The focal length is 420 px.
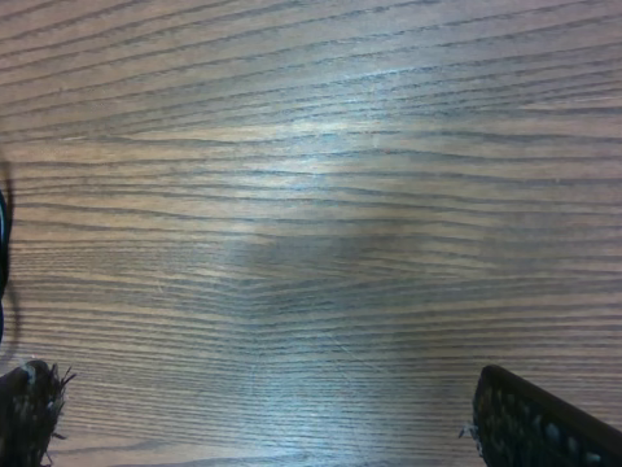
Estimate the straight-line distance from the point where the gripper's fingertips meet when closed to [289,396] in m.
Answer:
0.12

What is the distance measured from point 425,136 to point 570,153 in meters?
0.06

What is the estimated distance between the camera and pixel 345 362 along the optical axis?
20.4 cm

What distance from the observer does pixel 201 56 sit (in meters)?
0.19

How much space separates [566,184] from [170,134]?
6.91 inches

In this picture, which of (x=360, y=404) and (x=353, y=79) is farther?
(x=360, y=404)

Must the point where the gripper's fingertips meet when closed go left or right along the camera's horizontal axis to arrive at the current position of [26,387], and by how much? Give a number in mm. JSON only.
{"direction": "left", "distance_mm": 48}

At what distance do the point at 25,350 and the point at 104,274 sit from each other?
71 mm

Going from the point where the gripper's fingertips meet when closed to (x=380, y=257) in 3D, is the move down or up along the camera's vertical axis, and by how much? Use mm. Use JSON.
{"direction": "up", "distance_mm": 23}

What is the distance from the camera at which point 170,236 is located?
203mm

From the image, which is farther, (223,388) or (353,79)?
(223,388)

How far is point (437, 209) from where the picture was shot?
18.9 centimetres

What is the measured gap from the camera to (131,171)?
0.20 m

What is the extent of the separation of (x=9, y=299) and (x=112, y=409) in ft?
0.28

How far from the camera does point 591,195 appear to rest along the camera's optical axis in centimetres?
18.3

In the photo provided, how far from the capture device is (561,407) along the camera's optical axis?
0.249 feet

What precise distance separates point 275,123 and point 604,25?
13.5 cm

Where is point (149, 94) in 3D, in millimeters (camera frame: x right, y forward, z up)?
(-77, 194, 67)

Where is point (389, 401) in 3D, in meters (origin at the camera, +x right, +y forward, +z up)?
(0.037, 0.205, -0.080)

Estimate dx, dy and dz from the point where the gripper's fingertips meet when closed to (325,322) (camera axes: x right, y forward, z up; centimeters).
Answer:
(1.6, 10.8, -0.8)

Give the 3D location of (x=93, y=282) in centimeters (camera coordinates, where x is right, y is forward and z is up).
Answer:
(-11.4, 21.1, -2.6)

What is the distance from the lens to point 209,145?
19.5 centimetres

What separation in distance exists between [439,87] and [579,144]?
61 mm

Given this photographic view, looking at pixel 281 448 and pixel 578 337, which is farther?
pixel 281 448

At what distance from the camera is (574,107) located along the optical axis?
17.9 centimetres
